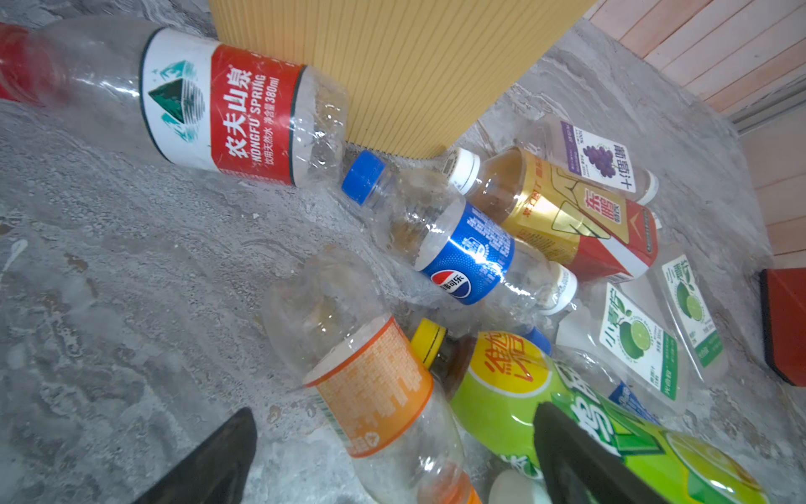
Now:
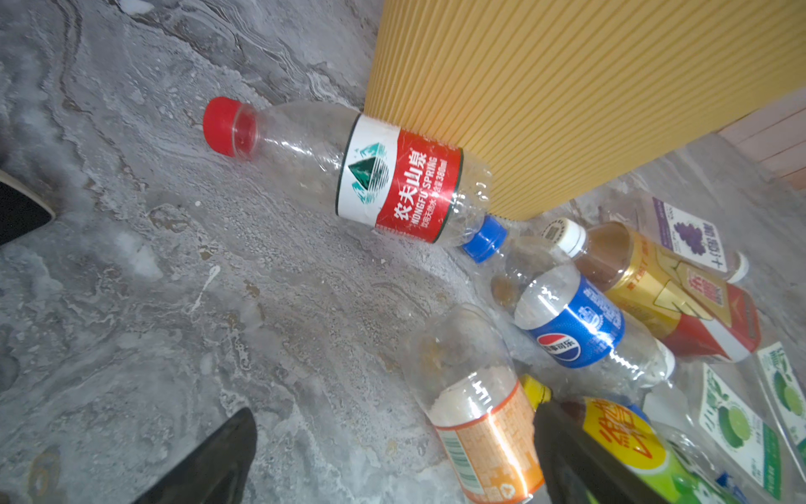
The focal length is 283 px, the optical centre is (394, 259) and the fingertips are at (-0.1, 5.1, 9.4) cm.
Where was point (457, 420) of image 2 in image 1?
[316, 374]
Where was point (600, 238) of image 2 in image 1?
[497, 166]
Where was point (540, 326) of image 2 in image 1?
[428, 264]
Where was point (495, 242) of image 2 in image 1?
[370, 178]
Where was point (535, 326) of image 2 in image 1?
[424, 266]
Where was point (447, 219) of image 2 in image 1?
[292, 151]
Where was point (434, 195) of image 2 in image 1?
[267, 122]
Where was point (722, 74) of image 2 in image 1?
out of view
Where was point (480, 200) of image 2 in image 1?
[332, 126]
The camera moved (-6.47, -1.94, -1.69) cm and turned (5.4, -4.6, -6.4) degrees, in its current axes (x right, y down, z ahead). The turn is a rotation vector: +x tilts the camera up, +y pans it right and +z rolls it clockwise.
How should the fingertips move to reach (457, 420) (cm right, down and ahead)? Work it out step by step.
Match in image 1: (316, 374)
Lens distortion: small
Without the rotation = (316, 374) rotated by (-5.4, 4.6, 6.4) degrees = (323, 395)
Disparity in x = 323 - 457 = -134 px
Pixels from centre = 323 - 394 = -71 px
Depth = (focal length * move right - pixels from centre * move ahead) / disparity = (283 * (-6.47) - (-71) * (-1.69)) / (-134) = (-1831.01 - 119.99) / (-134) = -1951 / (-134) = 14.6 cm
Right of the camera ≈ 3.2 cm
Down from the camera ≈ 7.7 cm
Offset = (right, down, depth) - fingertips = (3.2, 7.7, 14.6) - (-0.1, 5.1, 9.4) = (3.3, 2.6, 5.2) cm
Between the fingers? no
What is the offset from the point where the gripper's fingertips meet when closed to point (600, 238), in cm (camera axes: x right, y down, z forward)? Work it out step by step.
Match in image 1: (497, 166)
Lens distortion: small
Without the rotation = (497, 166) rotated by (-5.4, 4.6, 6.4) degrees = (529, 205)
Disparity in x = 529 - 600 = -71 px
Pixels from centre = 529 - 394 = 135 px
Depth = (focal length * move right - pixels from centre * move ahead) / disparity = (283 * (-6.47) - 135 * (-1.69)) / (-71) = (-1831.01 - (-228.15)) / (-71) = -1602.86 / (-71) = 22.6 cm
Right of the camera ≈ 16.5 cm
Down from the camera ≈ -1.5 cm
Offset = (right, down, depth) - fingertips = (16.5, -1.5, 22.6) - (-0.1, 5.1, 9.4) = (16.6, -6.6, 13.2) cm
Between the fingers? no
